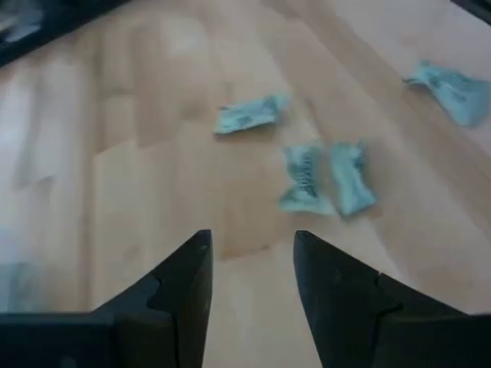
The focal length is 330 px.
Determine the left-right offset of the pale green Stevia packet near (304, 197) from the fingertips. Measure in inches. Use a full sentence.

I need to move sideways to line up with the pale green Stevia packet near (304, 197), and the move is 1.4 inches right.

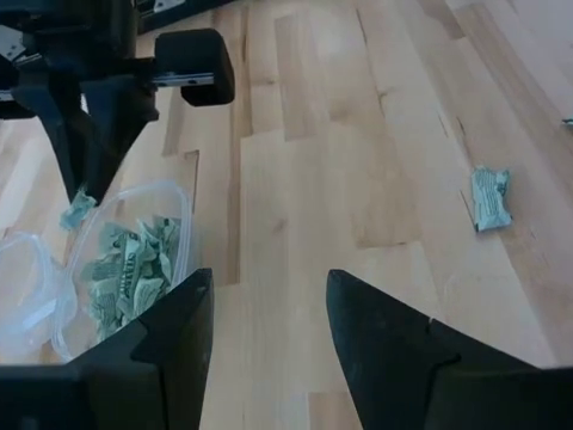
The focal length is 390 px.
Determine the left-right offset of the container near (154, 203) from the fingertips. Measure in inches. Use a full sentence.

I need to move sideways to line up with the container near (154, 203), and the move is 3.5 inches left.

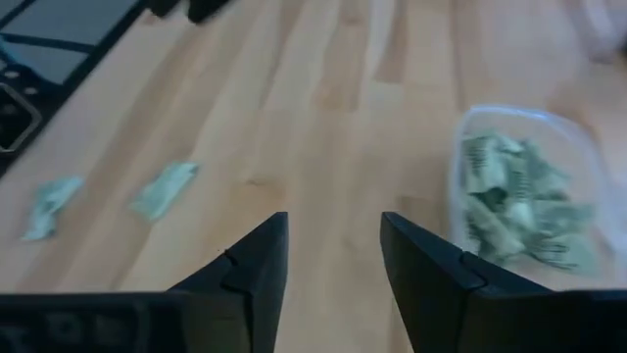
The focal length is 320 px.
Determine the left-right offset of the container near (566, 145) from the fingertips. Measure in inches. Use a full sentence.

I need to move sideways to line up with the container near (566, 145), and the move is 8.1 inches right.

